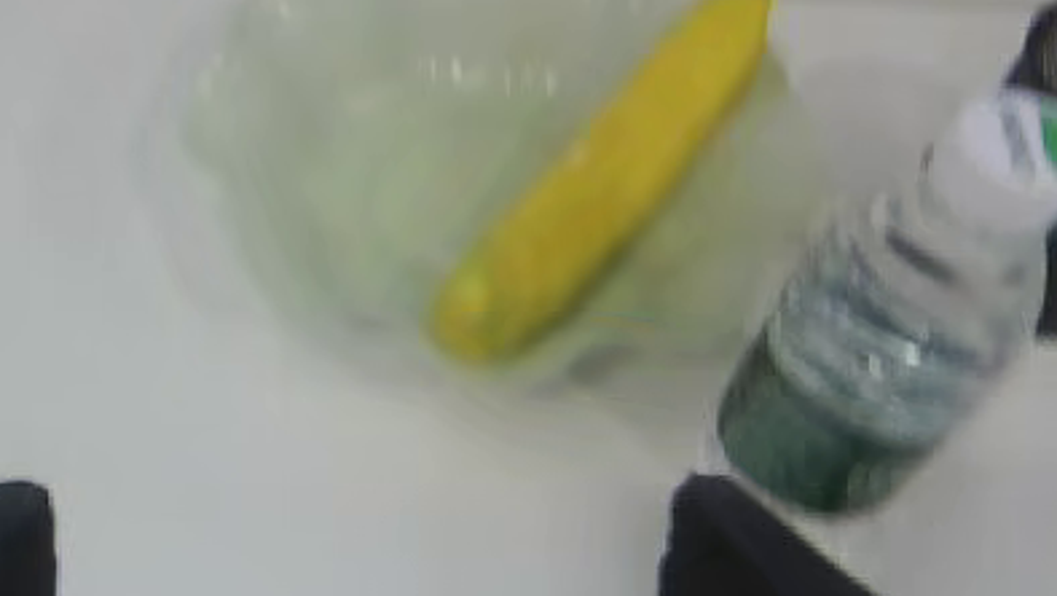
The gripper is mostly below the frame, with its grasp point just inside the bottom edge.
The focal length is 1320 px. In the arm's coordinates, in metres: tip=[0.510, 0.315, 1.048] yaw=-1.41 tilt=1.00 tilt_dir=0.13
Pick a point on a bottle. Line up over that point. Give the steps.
Bottle: at (908, 310)
Where the gripper would land: below the image
Offset right in the image: about 0.150 m
Offset up in the image: about 0.136 m
Image right, in the arm's axes = (cos(yaw), sin(yaw)) = (cos(-1.41), sin(-1.41)) = (0.160, -0.987)
Image up, in the arm's axes = (-sin(yaw), cos(yaw)) = (0.987, 0.160)
Move = offset right * image right + offset up * image up = 0.150 * (0.160, -0.987) + 0.136 * (0.987, 0.160) = (0.158, -0.126) m
Goal = tip + move = (0.510, 0.315) + (0.158, -0.126) = (0.668, 0.189) m
Length of the move = sqrt(0.158^2 + (-0.126)^2) = 0.202 m
Already lined up (within 0.02 m)? 0.202 >= 0.02, so no
